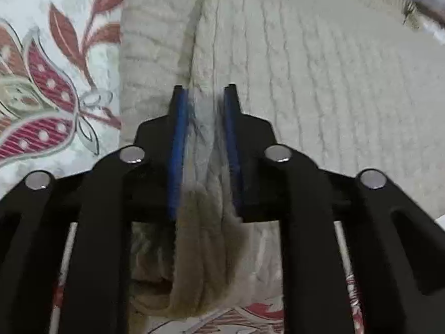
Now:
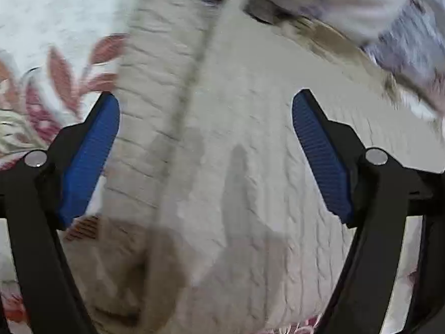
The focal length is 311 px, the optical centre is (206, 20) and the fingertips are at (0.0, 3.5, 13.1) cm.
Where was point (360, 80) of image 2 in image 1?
[379, 8]
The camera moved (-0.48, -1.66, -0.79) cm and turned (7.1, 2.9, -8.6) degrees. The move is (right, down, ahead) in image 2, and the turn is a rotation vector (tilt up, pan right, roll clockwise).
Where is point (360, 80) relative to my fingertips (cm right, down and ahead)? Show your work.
In image 1: (379, 8)
Lens distortion: too large to triangulate
Estimated depth: about 31.7 cm
Right of the camera: about 17.5 cm
Down from the camera: about 6.8 cm
From the fingertips = (right, down, depth) - fingertips = (17.5, 6.8, 31.7) - (0.0, 3.5, 13.1) = (17.5, 3.3, 18.6) cm
If I closed now, would that point be between the fingertips? no
